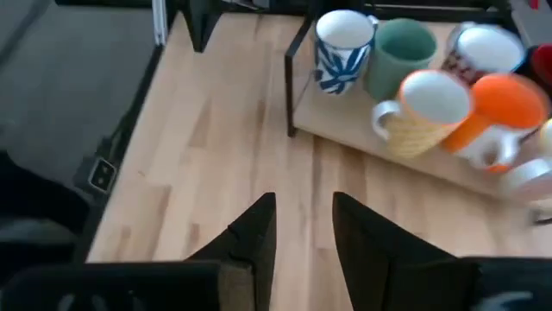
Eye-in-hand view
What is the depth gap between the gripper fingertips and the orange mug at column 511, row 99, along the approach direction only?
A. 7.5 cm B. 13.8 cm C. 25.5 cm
C

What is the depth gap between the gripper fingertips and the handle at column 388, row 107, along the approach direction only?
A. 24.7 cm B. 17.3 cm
A

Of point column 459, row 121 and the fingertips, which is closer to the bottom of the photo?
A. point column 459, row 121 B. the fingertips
B

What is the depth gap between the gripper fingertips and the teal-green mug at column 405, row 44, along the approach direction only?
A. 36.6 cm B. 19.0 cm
A

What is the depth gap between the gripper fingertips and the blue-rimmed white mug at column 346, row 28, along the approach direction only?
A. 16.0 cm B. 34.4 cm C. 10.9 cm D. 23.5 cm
B

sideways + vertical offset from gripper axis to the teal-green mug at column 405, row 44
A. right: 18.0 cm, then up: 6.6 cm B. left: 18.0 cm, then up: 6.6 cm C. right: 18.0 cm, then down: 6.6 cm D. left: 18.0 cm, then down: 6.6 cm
A

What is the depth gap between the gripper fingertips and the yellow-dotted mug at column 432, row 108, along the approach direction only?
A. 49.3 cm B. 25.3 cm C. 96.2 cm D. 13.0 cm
B

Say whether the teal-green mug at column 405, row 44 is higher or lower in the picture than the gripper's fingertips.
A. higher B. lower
A

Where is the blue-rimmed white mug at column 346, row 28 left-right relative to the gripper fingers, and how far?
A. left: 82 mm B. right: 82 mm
B

